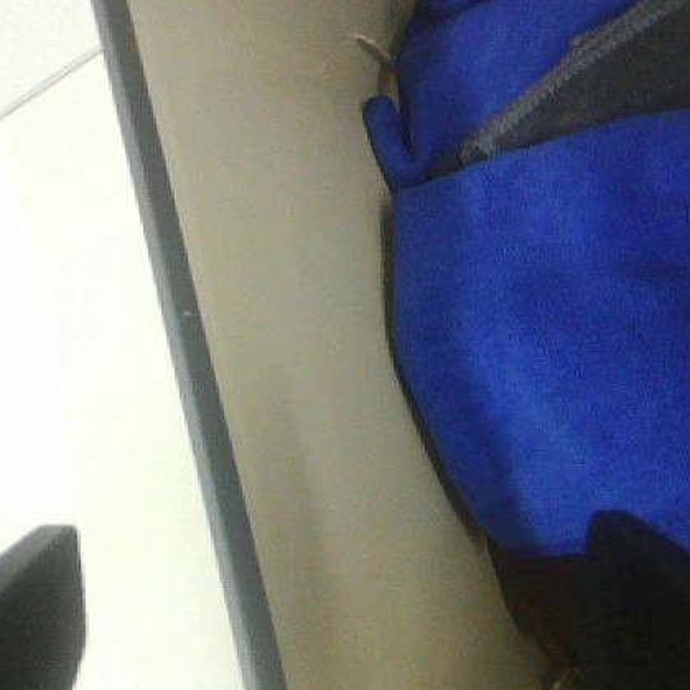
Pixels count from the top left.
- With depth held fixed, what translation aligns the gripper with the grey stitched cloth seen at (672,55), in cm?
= right by 13.7, up by 7.0
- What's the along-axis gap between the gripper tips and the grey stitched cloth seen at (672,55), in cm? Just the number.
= 23.1
